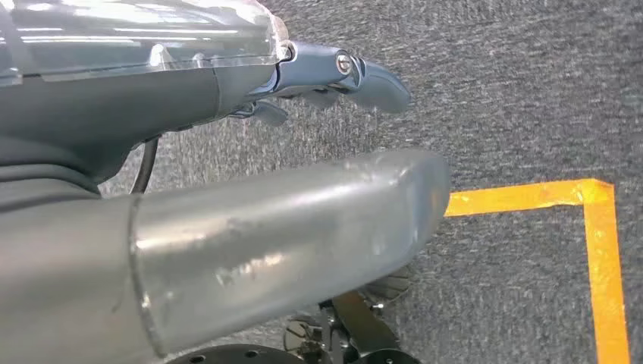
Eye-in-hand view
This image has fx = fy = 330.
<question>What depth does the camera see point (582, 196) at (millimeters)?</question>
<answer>509 mm</answer>
